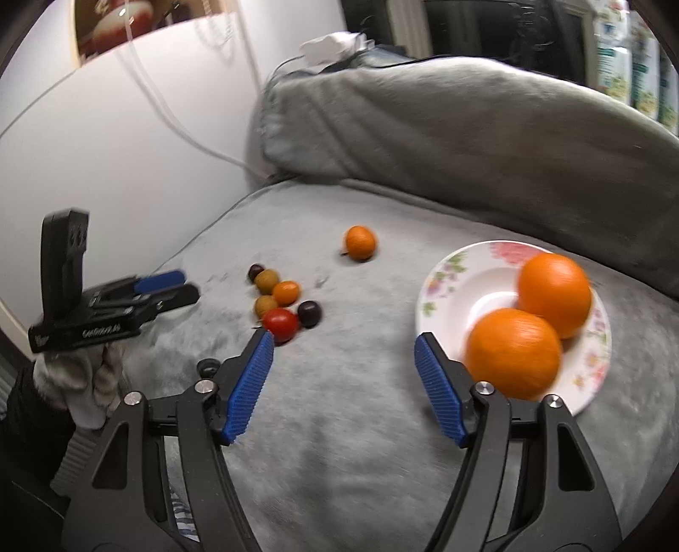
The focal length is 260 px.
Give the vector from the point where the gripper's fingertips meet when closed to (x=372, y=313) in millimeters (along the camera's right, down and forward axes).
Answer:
(28, 5, 107)

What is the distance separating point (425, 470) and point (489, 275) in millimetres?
178

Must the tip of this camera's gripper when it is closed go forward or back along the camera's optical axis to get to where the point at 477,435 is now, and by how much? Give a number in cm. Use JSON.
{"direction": "back", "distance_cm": 7.7}

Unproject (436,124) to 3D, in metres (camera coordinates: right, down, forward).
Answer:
(0.109, -0.163, 0.252)

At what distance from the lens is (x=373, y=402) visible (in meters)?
0.173

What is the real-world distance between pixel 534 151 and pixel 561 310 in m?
0.166

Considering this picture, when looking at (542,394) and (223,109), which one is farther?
(223,109)

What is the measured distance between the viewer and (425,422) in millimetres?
152

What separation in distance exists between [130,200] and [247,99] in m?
0.282

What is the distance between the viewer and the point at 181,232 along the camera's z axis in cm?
40.1

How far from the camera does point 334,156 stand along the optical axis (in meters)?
0.406

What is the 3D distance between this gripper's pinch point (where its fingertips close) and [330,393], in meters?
0.082

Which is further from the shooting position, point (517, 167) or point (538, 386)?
point (517, 167)

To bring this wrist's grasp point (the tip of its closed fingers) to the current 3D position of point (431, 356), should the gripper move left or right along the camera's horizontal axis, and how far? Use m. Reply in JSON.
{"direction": "right", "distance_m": 0.033}

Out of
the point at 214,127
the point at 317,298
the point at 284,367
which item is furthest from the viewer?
the point at 214,127

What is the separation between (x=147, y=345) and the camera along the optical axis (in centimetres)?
24.8

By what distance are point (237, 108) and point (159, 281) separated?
0.355 m

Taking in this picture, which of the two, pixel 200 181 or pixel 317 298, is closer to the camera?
pixel 317 298

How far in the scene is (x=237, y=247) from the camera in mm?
360

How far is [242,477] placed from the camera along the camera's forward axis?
0.137 meters

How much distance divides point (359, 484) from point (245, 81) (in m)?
0.591

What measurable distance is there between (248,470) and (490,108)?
389 millimetres

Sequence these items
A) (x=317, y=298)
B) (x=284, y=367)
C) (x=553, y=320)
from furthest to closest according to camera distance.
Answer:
(x=317, y=298), (x=284, y=367), (x=553, y=320)

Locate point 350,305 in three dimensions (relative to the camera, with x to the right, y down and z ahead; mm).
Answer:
(9, 36, 248)

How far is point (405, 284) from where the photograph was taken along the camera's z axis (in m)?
0.253

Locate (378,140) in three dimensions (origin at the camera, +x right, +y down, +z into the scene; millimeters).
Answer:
(50, -172, 321)

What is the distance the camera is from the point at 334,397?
0.596 ft
